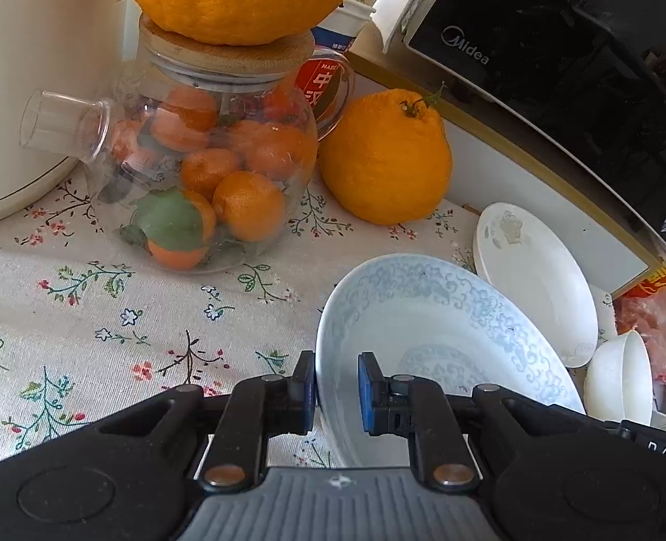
Query: The spot at (299, 260) or the spot at (382, 400), which one's closer? Answer in a sentence.
Result: Measured from the camera, the closer of the spot at (382, 400) and the spot at (299, 260) is the spot at (382, 400).
Query: Which has the larger depth value, the spot at (82, 9) or the spot at (651, 304)? Answer in a sentence.
Result: In this photo, of the spot at (82, 9) and the spot at (651, 304), the more distant one is the spot at (651, 304).
Query: The spot at (382, 400) from the spot at (105, 330), distance, in m? Answer in a sentence.
Result: The direct distance between the spot at (382, 400) and the spot at (105, 330) works out to 0.144 metres.
Query: What's the camera's distance to the spot at (485, 58), in m? Answer in a sentence.
Result: The estimated depth of the spot at (485, 58) from the camera is 0.230 metres.
Query: Camera-to-spot at (147, 109) range, in m? Answer in a sentence.
Result: The distance between the lens and the spot at (147, 109) is 0.149 metres.
Query: What's the camera depth reading for the spot at (105, 330), in m? Answer in a sentence.
Result: The spot at (105, 330) sits 0.170 metres from the camera.
